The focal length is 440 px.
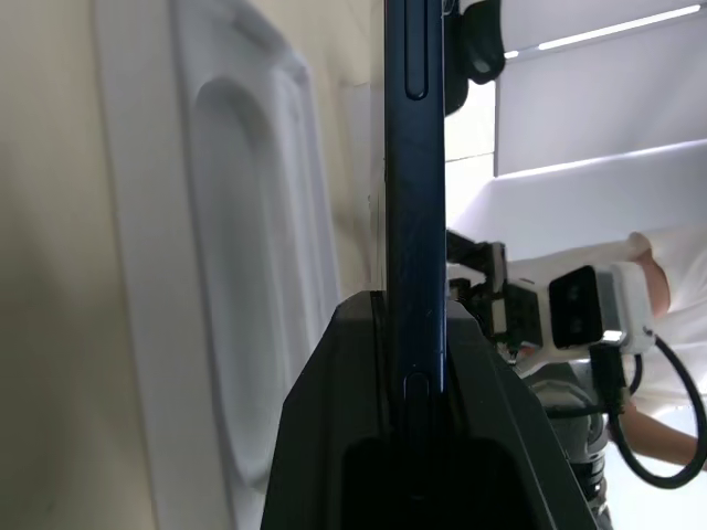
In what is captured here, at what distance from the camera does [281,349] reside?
0.589 ft

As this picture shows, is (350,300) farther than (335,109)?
No

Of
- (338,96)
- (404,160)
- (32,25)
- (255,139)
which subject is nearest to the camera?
(404,160)

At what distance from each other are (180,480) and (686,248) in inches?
41.21

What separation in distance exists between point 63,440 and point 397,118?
0.090m

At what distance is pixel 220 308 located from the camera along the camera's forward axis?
141 millimetres

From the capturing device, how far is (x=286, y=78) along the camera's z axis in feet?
0.719

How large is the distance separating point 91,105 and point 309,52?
0.186 meters

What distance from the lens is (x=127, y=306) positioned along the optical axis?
10.7 centimetres

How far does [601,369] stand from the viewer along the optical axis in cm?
23.7

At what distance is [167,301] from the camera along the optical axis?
4.69 inches

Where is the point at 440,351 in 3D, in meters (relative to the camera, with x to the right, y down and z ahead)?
(0.012, 0.012, 0.063)

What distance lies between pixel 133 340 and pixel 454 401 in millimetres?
83

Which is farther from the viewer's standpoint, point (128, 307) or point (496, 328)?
point (496, 328)

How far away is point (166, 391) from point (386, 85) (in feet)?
0.313

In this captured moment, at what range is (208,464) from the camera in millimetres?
124

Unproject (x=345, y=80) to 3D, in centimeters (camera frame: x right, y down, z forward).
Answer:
(-0.7, -14.7, 33.8)

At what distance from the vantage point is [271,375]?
169 mm

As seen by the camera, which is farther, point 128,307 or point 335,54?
point 335,54

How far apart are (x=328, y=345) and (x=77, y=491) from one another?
64mm

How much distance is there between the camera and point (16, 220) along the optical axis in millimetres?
84

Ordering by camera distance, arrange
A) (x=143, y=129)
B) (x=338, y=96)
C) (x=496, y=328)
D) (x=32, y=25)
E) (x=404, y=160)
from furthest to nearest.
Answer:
1. (x=338, y=96)
2. (x=496, y=328)
3. (x=143, y=129)
4. (x=32, y=25)
5. (x=404, y=160)

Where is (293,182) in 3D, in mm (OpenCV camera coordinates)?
(-29, -41, 209)
